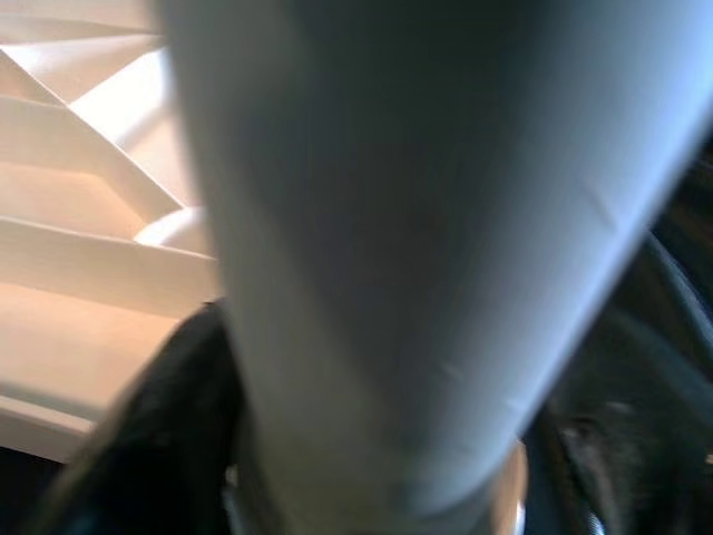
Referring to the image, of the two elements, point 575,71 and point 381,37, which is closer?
point 381,37

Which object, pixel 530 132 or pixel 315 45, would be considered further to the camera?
pixel 530 132

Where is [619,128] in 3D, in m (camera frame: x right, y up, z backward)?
(0.035, 0.017, -0.059)

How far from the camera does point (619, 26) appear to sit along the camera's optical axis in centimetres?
7.1

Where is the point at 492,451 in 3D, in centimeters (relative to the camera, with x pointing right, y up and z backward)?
(1.9, -2.6, -6.1)

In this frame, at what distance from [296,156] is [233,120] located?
1.0 cm

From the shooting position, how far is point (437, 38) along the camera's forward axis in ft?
0.218

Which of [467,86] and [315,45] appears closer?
[315,45]

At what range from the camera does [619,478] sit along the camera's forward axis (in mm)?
63

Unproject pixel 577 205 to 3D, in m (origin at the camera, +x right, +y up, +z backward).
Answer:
(0.031, 0.008, -0.063)

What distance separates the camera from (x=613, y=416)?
0.061 m

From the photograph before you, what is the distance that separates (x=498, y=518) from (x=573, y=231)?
4.6cm

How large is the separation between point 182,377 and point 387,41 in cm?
5.3

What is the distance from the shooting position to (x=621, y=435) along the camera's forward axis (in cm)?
6.1

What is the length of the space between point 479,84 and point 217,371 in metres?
0.064

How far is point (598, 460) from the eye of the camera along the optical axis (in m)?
0.061

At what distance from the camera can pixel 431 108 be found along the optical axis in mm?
64

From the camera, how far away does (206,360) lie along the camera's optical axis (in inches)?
2.62

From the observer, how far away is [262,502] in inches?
2.60

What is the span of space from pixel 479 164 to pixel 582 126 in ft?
0.055
